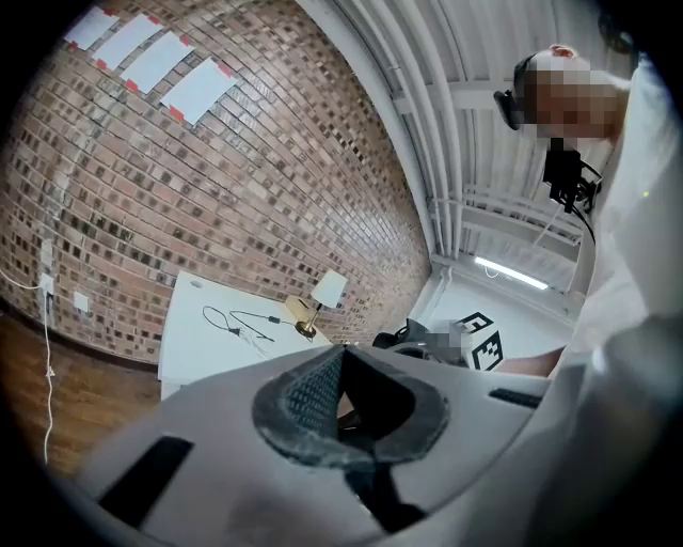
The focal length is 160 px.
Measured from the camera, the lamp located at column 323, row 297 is 32.5 inches away.
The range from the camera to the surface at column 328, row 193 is 39.8 inches.
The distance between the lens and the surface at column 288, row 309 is 40.8 inches.
